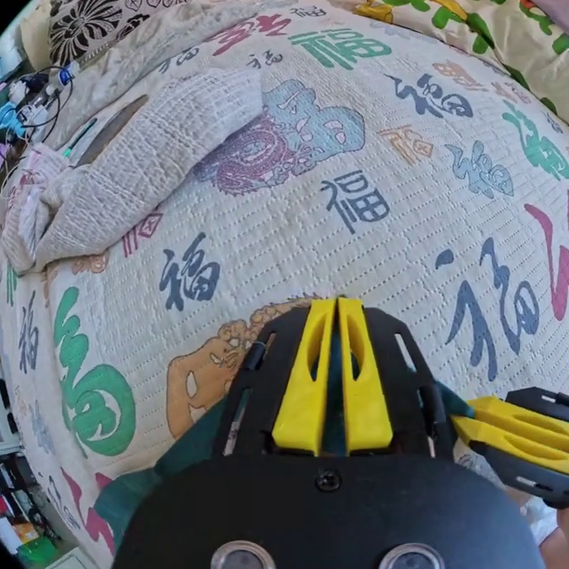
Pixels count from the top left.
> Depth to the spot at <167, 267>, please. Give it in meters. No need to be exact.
0.21 meters
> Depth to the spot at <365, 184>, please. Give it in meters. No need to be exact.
0.19 meters
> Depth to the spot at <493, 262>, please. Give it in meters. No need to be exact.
0.16 meters
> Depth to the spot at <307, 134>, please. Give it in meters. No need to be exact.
0.22 meters
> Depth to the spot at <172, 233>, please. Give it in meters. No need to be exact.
0.21 meters
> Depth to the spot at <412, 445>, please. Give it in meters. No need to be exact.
0.05 meters
